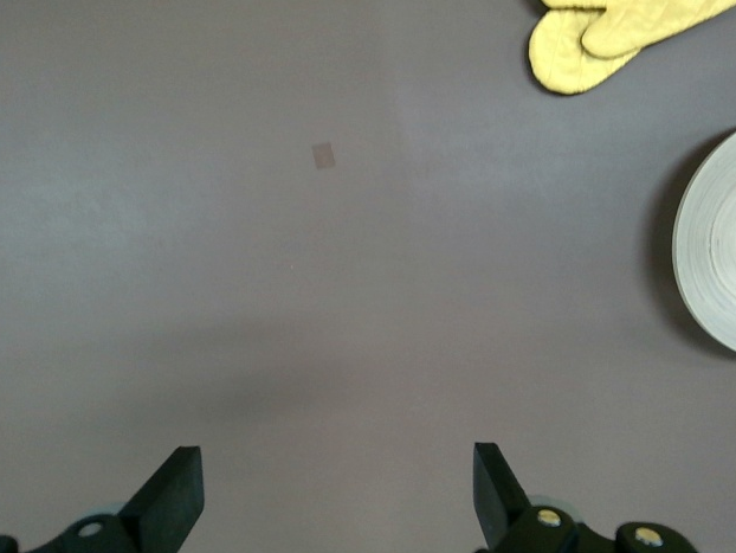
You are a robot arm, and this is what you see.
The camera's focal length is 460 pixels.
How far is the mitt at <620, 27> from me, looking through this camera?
Maybe 0.513 metres.
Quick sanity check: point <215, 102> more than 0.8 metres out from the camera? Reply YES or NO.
NO
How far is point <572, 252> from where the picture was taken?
Somewhere near 0.570 metres.
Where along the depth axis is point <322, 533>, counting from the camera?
The depth is 0.617 metres.
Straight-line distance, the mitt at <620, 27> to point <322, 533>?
I'd say 0.726 metres.
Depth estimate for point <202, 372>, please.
About 0.596 metres.
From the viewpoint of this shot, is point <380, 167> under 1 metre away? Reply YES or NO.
YES
